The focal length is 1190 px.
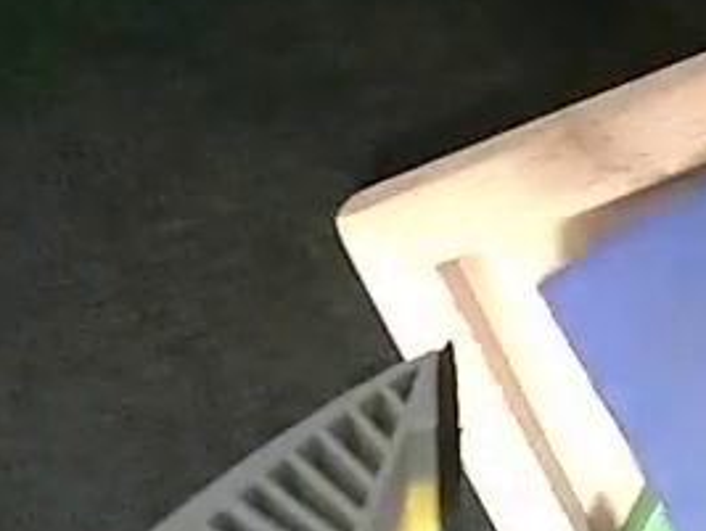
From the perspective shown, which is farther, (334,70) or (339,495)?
(334,70)

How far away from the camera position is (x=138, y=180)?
0.16 metres

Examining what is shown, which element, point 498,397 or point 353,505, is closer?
point 353,505

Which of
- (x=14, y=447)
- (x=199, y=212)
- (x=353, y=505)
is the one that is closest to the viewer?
(x=353, y=505)

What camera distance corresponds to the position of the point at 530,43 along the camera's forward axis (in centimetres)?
13.6

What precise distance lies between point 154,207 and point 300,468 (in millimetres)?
62

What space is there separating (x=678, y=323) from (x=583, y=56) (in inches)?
1.31

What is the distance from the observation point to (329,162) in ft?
0.49

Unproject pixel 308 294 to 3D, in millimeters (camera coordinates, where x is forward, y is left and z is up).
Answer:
(160, 6, -4)

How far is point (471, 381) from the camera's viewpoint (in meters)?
0.15

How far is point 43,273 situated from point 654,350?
84 mm

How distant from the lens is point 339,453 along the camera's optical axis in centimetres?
11.2

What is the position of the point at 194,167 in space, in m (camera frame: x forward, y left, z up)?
(0.157, 0.020, 0.012)

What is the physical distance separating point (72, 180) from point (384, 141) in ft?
0.14

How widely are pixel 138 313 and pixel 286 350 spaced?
21mm

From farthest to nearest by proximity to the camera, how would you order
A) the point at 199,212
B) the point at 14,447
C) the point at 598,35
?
the point at 14,447 → the point at 199,212 → the point at 598,35

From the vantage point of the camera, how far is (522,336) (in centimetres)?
15.2

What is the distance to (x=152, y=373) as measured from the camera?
0.17 metres

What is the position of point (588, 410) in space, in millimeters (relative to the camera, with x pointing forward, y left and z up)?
(155, -31, -19)

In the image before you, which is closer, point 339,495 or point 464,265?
point 339,495

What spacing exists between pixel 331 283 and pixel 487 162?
0.03 meters

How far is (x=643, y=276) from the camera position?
13.6 cm

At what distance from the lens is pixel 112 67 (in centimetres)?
15.3
